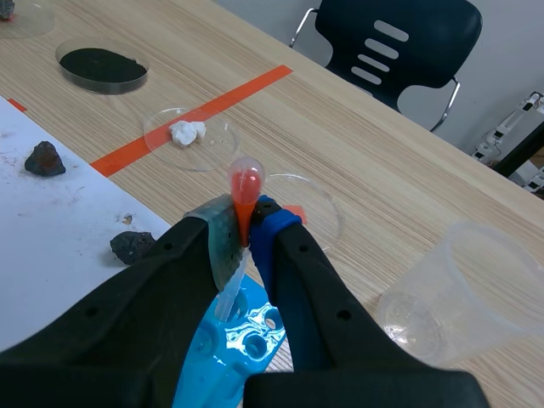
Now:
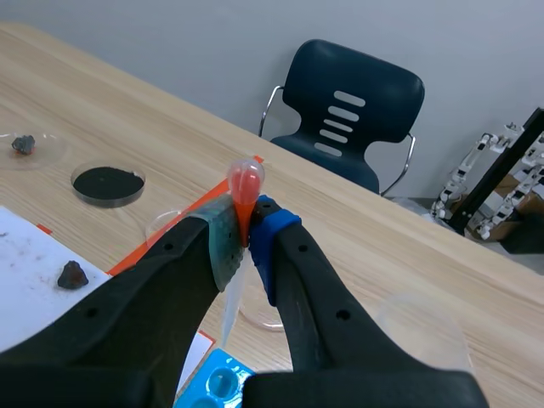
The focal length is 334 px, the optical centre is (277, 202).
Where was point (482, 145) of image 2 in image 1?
[529, 105]
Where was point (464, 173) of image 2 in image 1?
[501, 136]
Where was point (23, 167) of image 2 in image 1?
[0, 34]
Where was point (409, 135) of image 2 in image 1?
[453, 80]
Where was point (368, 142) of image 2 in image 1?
[404, 85]
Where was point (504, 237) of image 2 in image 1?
hidden
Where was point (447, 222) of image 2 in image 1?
hidden
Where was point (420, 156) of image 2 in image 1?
[455, 113]
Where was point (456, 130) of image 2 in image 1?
[502, 86]
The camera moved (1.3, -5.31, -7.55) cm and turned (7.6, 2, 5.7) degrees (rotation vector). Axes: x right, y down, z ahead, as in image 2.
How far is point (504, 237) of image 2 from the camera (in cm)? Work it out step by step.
Match in image 1: hidden, so can't triangulate
Estimated depth ≈ 190.7 cm
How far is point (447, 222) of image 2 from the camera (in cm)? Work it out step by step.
Match in image 1: hidden, so can't triangulate
Estimated depth ≈ 181.1 cm
